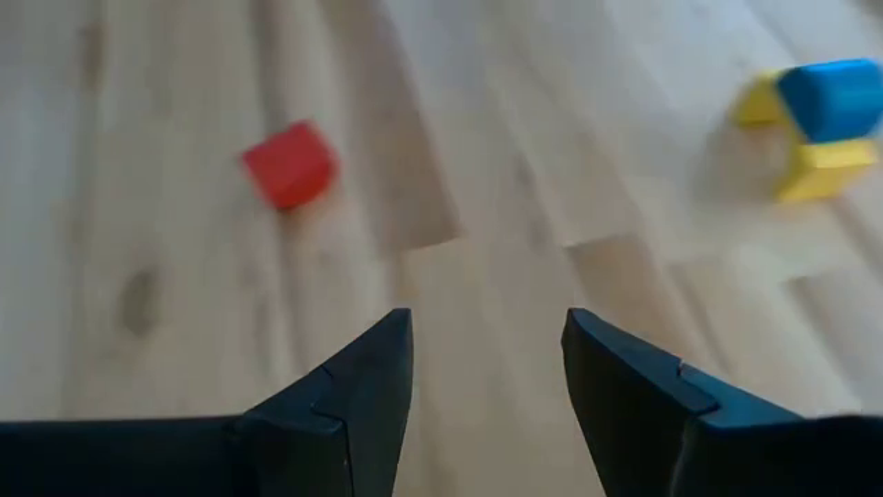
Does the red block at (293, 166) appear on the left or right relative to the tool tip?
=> left
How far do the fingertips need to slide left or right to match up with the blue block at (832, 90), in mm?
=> right by 153 mm
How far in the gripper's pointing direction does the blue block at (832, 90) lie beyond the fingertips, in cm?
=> ~10.8 cm
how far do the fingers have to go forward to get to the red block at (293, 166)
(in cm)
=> ~11.4 cm
